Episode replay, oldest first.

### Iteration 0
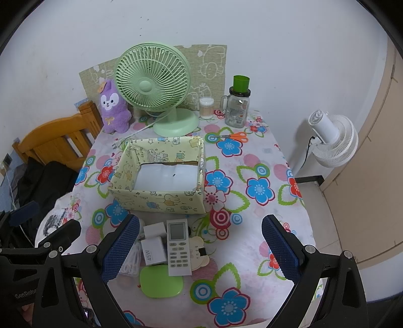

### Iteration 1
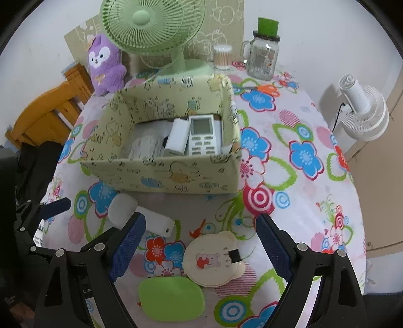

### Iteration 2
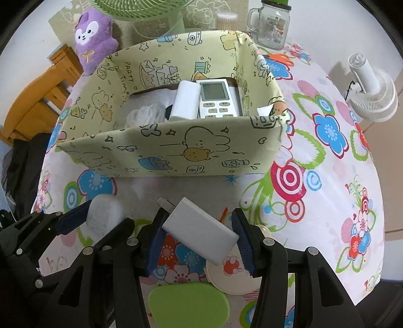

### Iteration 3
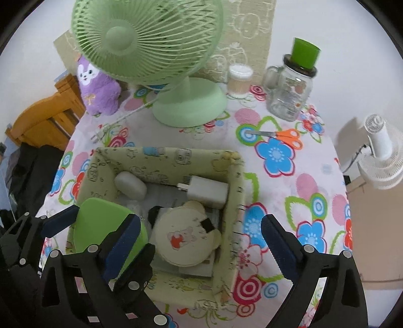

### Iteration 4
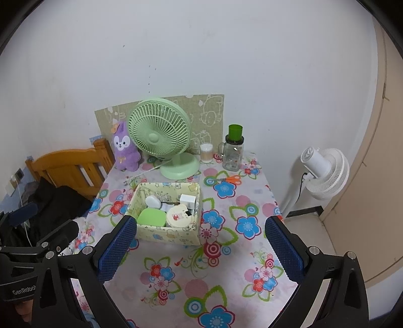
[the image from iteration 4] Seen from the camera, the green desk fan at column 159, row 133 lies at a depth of 44cm.
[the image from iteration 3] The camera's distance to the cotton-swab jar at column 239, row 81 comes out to 30cm.
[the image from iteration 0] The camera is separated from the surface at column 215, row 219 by 35cm.
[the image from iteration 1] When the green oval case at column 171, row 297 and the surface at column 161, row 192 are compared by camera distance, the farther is the surface at column 161, row 192.
